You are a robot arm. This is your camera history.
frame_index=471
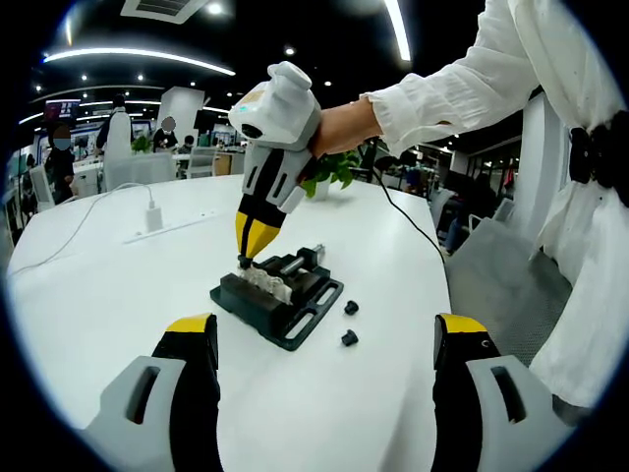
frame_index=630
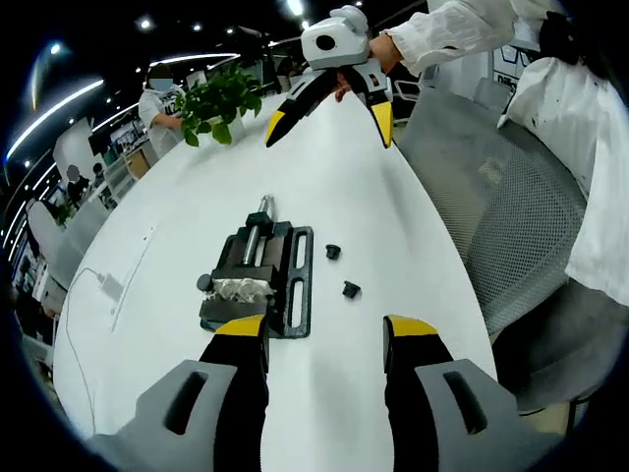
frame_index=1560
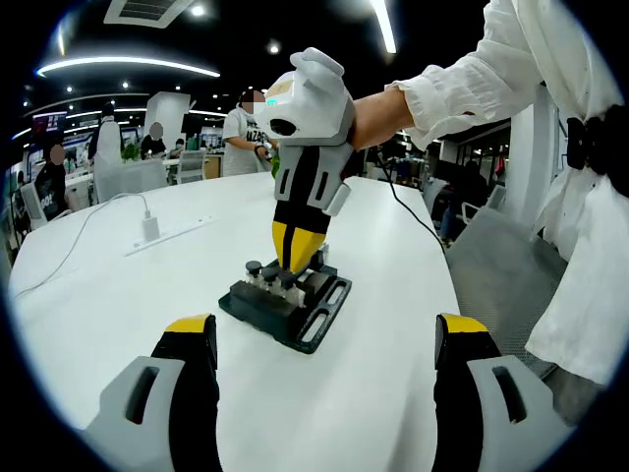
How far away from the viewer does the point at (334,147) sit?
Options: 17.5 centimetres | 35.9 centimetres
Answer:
17.5 centimetres
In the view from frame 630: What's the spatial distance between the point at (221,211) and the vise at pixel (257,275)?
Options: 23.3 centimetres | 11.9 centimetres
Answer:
23.3 centimetres
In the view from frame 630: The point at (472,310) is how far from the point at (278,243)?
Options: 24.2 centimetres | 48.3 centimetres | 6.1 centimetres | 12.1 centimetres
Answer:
24.2 centimetres
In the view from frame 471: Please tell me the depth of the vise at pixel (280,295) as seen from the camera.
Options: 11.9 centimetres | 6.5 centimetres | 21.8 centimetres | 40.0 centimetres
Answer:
21.8 centimetres
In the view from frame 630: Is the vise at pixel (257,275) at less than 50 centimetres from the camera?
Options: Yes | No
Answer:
Yes
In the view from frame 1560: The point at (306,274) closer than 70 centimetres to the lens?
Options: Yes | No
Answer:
Yes
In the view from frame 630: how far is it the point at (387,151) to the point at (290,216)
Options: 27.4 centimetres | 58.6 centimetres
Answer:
27.4 centimetres
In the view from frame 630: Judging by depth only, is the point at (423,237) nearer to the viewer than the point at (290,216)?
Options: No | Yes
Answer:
Yes
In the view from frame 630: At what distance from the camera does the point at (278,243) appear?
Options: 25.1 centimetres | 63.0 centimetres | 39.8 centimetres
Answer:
25.1 centimetres
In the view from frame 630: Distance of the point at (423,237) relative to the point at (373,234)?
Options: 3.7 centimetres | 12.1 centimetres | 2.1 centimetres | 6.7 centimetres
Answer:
6.7 centimetres
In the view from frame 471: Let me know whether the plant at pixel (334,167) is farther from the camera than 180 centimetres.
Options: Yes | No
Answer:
No
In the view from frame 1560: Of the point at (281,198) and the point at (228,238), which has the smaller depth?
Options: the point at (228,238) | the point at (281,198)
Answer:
the point at (281,198)
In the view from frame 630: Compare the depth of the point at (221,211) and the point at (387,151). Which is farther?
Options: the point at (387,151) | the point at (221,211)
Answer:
the point at (387,151)
